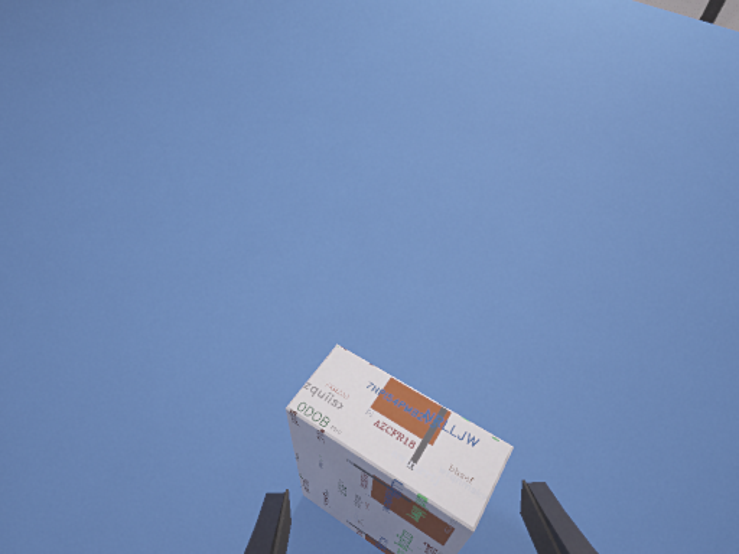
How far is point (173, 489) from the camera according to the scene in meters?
0.25

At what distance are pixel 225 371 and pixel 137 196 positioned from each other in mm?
167

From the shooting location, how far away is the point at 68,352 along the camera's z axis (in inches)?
11.48

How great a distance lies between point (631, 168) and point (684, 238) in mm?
80

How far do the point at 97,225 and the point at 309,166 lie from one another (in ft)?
0.52

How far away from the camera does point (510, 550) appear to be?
23.6 centimetres

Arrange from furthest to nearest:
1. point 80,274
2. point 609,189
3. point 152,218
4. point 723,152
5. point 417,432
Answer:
point 723,152 → point 609,189 → point 152,218 → point 80,274 → point 417,432

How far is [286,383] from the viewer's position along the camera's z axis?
285 millimetres

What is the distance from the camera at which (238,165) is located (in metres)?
0.40

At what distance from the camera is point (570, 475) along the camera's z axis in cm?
25.8

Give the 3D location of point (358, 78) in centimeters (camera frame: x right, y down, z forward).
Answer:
(-1.0, -19.0, 49.0)

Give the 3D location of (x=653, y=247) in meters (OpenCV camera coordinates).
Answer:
(0.200, -0.021, 0.362)

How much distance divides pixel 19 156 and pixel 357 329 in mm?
306

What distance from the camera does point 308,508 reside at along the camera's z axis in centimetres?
24.4

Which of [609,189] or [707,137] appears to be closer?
[609,189]

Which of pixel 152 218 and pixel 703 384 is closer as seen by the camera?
pixel 703 384

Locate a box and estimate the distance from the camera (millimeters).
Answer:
[391, 458], 163 millimeters

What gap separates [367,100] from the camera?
46.7 centimetres
